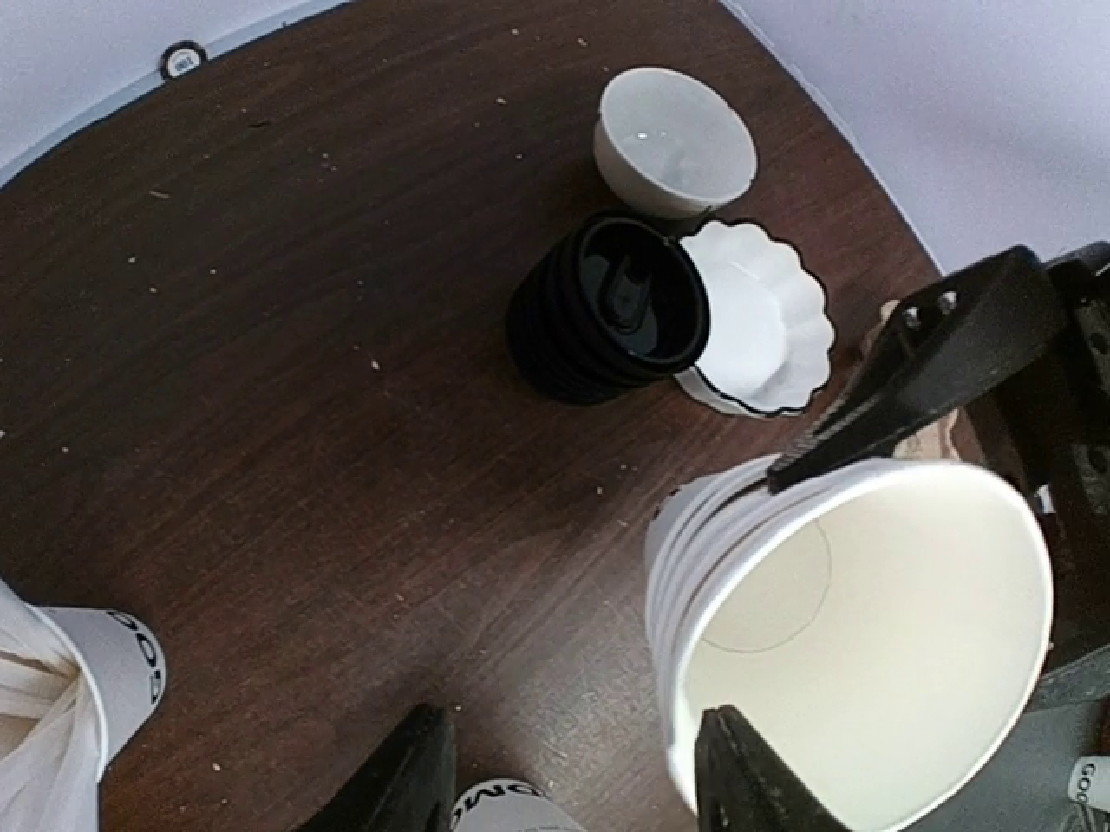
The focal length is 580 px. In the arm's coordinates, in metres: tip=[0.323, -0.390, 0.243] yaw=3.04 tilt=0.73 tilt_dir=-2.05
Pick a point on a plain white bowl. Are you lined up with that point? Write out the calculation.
Plain white bowl: pixel (677, 141)
Spot straight below the gripper: (443, 626)
Error right in the image ≈ 0.142 m
Error up in the image ≈ 0.340 m
Image right, in the arm's axes = (cos(yaw), sin(yaw)) = (cos(3.04), sin(3.04)) = (-0.995, 0.101)
Image up, in the arm's axes = (-sin(yaw), cos(yaw)) = (-0.101, -0.995)
Move = error right · image right + error up · image up = 0.142 · (-0.995, 0.101) + 0.340 · (-0.101, -0.995) = (-0.176, -0.324) m
New position = tip + move = (0.323, -0.390) + (-0.176, -0.324) = (0.147, -0.714) m
Distance to move = √((-0.176)² + (-0.324)²) = 0.369 m
Lined up (within 0.02 m)? 0.369 ≥ 0.02, so no
